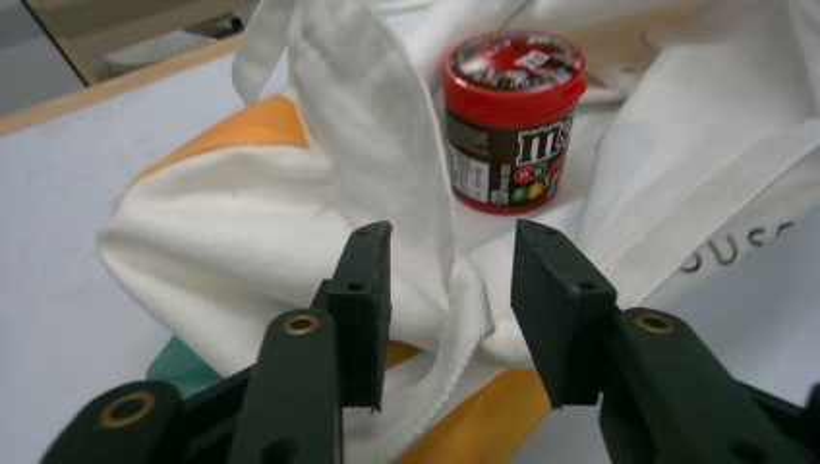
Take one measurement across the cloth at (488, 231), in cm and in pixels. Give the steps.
Physical size: about 25.4 cm
Edges: (103, 231), (774, 231)
Size in the image = 774 - 103 = 671 px
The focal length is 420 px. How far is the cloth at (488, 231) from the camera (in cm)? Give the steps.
Depth = focal length * physical size / size in the image = 420 * 25.4 / 671 = 15.9 cm
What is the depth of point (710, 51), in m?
0.221
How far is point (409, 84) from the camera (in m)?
0.125
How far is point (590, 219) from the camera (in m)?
0.178
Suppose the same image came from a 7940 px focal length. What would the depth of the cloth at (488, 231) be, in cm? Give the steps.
Depth = focal length * physical size / size in the image = 7940 * 25.4 / 671 = 300.6 cm
